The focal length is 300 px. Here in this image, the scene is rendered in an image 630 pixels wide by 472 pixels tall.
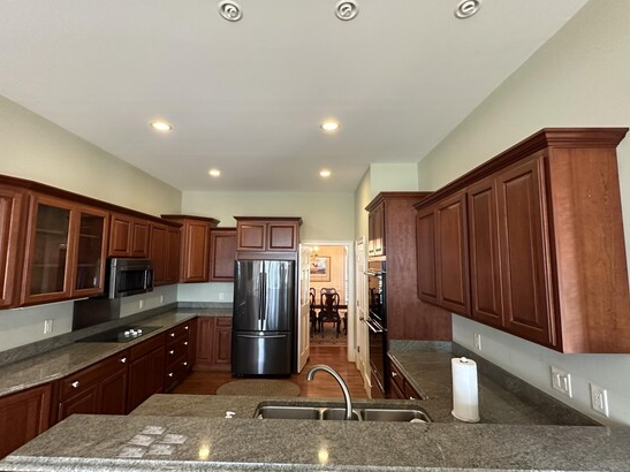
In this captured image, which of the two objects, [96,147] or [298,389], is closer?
[96,147]

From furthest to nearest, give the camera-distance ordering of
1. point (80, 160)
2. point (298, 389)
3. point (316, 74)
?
point (298, 389) > point (80, 160) > point (316, 74)

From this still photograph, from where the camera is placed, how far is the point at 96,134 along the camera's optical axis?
3012 millimetres

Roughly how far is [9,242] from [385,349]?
316 cm

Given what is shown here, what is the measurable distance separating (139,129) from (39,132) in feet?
2.66

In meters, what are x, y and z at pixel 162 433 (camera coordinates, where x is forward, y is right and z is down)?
(1.17, -0.60, 0.78)

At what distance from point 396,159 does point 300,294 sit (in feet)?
8.23

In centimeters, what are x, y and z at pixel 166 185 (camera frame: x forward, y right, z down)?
(504, -255, -86)

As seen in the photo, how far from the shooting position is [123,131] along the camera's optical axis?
9.66 feet

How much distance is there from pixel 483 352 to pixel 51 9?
3.46 m

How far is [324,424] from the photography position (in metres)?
1.28

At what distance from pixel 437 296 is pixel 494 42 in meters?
1.74

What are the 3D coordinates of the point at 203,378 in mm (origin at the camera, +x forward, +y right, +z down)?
(4559, -1720, 2182)

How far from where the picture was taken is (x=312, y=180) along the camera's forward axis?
4735mm

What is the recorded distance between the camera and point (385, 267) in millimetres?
3017

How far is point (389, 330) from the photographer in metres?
2.95

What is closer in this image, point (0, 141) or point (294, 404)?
point (294, 404)

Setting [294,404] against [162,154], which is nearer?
[294,404]

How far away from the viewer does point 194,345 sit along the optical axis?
15.6 feet

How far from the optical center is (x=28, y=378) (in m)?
2.11

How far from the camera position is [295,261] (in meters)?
4.69

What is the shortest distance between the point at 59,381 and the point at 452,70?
3.62m

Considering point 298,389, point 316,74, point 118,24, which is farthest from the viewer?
point 298,389
